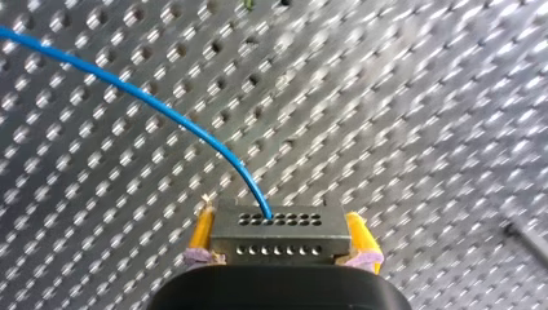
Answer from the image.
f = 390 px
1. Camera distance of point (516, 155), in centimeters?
It's roughly 25.3 centimeters from the lens.
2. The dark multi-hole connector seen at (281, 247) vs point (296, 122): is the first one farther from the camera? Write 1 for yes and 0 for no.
0
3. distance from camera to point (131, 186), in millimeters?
The camera is 255 millimeters from point (131, 186).
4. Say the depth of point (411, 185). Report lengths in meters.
Around 0.260 meters.
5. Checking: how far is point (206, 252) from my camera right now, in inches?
Its depth is about 4.6 inches.
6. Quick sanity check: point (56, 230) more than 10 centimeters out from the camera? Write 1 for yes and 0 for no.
1
